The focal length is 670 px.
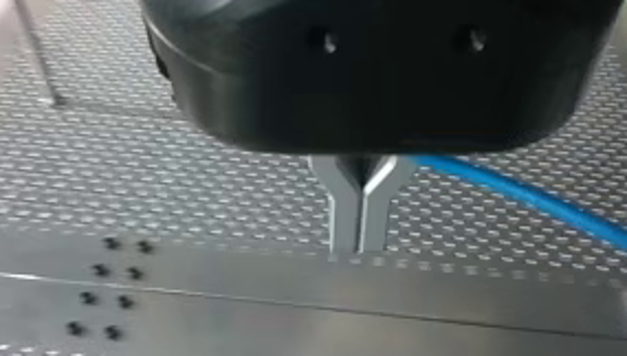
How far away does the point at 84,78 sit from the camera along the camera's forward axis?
77.5 cm

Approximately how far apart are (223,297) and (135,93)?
31.0 centimetres

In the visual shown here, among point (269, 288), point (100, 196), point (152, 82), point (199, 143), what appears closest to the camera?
point (269, 288)

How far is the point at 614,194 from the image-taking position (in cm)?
64.8

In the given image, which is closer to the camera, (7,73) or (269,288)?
(269,288)

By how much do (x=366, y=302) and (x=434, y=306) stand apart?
56 millimetres

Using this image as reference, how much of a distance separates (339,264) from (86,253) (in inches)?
8.73

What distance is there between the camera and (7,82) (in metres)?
0.765

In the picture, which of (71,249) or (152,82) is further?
(152,82)

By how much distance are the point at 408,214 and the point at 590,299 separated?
171 mm

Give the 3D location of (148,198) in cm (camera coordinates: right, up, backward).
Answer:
(-15.7, -2.0, -63.4)

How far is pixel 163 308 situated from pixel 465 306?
9.73 inches

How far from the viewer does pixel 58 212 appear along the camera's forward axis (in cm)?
61.9

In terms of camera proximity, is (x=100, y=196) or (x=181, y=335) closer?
(x=181, y=335)

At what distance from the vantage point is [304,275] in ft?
1.864

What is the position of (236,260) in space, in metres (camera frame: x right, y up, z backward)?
(-0.067, -0.072, -0.581)

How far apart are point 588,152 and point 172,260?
431mm

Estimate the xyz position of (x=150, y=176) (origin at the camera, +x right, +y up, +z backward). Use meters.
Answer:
(-0.160, 0.001, -0.656)

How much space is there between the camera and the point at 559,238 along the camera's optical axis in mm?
605

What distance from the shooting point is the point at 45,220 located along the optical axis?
61.1 cm

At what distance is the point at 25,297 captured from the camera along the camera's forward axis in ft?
1.798

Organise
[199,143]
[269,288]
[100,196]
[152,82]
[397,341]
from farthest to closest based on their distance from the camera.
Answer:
[152,82] > [199,143] > [100,196] > [269,288] > [397,341]

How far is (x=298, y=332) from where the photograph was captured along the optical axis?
52.6cm
